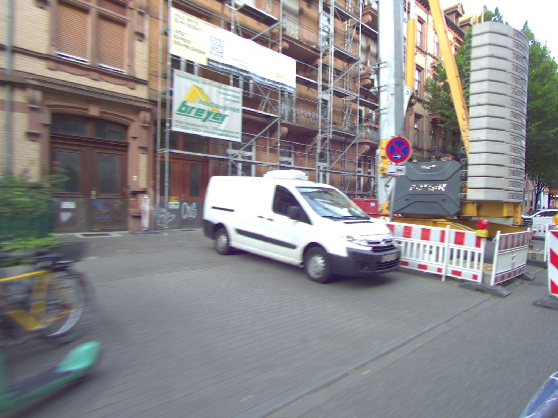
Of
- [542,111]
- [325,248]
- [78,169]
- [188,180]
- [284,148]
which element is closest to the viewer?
[325,248]

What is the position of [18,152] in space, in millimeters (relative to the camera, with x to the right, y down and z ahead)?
(-7265, -1524, 9722)

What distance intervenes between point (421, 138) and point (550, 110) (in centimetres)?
855

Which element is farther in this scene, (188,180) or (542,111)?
(542,111)

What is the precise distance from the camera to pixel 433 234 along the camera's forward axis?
23.4ft

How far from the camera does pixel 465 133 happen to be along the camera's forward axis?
9173 millimetres

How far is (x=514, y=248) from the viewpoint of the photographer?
684 cm

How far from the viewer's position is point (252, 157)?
15566mm

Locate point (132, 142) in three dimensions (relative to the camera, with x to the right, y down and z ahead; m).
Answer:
(-5.01, -2.19, 11.83)

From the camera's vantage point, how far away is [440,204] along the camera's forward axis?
361 inches

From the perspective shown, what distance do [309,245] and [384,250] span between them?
4.55 ft

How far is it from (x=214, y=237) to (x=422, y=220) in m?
5.98

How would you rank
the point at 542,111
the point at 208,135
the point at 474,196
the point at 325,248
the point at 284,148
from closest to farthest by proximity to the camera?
the point at 325,248
the point at 474,196
the point at 208,135
the point at 284,148
the point at 542,111

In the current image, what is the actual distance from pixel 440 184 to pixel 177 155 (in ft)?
30.3

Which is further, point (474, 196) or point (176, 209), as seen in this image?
point (176, 209)

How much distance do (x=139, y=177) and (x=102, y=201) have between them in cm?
138

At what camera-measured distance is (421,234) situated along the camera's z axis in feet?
24.0

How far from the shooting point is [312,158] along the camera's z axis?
1788cm

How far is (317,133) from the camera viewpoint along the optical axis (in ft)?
55.1

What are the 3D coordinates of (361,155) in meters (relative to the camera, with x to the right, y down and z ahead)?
(4.71, -2.97, 19.79)

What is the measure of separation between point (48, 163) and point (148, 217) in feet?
10.8

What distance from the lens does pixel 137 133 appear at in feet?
38.8
